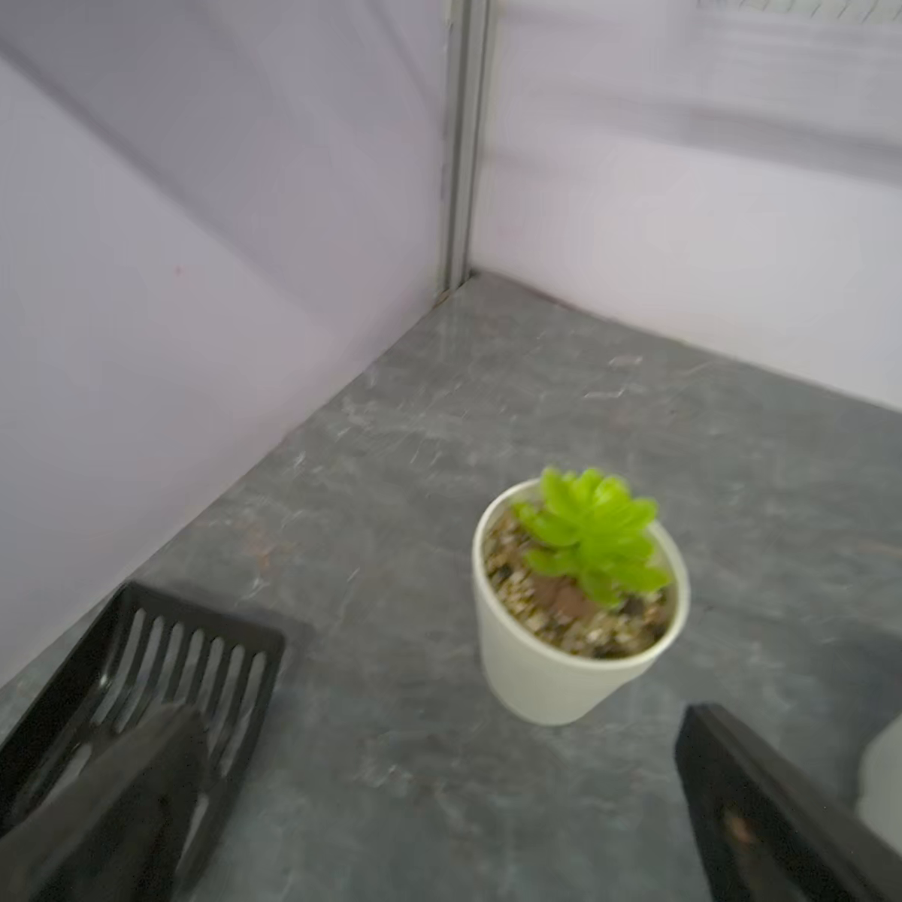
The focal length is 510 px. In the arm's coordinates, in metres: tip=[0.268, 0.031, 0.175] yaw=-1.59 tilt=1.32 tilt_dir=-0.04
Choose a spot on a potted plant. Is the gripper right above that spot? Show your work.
Potted plant: pixel (583, 590)
Where the gripper would land: below the image
Gap right in the image ≈ 0.067 m
Gap up in the image ≈ 0.078 m
Image right, in the arm's axes = (cos(yaw), sin(yaw)) = (cos(-1.59), sin(-1.59)) = (-0.019, -1.000)
Image up, in the arm's axes = (-sin(yaw), cos(yaw)) = (1.000, -0.019)
Move = gap right · image right + gap up · image up = 0.067 · (-0.019, -1.000) + 0.078 · (1.000, -0.019) = (0.077, -0.068) m
Target = tip + move = (0.268, 0.031) + (0.077, -0.068) = (0.345, -0.037) m
Distance to move = √(0.077² + (-0.068)²) = 0.103 m
Lined up (within 0.02 m)? 0.103 ≥ 0.02, so no
